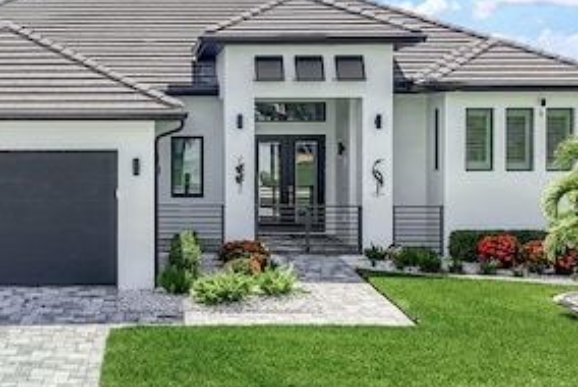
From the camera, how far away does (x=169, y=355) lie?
1021 cm

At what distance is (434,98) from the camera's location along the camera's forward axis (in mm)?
19679

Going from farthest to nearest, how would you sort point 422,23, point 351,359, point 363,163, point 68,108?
point 422,23, point 363,163, point 68,108, point 351,359

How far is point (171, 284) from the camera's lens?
1402cm

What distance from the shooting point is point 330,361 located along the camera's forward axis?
33.6 feet

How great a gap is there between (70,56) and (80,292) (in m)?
4.79

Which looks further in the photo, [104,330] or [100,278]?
[100,278]

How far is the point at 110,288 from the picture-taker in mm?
14257

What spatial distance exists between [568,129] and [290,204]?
6.85 m

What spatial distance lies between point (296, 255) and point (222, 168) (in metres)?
2.89

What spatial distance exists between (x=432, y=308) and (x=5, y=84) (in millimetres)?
8630

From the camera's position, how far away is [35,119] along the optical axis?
13.6 m

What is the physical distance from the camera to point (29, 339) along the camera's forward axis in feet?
35.4

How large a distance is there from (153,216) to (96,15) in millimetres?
10722

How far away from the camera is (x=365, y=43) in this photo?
18367 millimetres

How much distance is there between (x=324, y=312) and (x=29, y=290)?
5334 millimetres

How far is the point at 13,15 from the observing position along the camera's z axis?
22275 mm

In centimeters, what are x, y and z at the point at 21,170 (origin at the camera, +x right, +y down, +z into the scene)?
(-496, -44, 1402)

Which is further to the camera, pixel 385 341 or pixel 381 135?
pixel 381 135

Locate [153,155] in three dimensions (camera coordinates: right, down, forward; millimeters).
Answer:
(-2511, -704, 14387)

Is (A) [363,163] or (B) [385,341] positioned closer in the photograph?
(B) [385,341]

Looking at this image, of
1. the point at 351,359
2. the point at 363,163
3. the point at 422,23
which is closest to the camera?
the point at 351,359

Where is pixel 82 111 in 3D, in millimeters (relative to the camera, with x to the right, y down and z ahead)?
(-3701, -1492, 13719)
